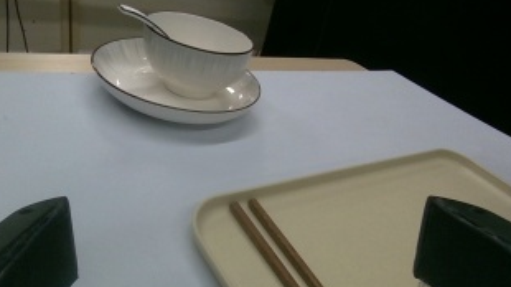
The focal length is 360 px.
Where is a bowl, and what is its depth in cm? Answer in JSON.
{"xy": [200, 56], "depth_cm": 33.2}
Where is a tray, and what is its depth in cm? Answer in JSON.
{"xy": [346, 213], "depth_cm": 30.4}
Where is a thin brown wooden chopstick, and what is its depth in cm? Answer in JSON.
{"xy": [269, 223], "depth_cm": 26.6}
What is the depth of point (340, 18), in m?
1.267
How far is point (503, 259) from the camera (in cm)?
6.7
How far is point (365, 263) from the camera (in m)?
0.264
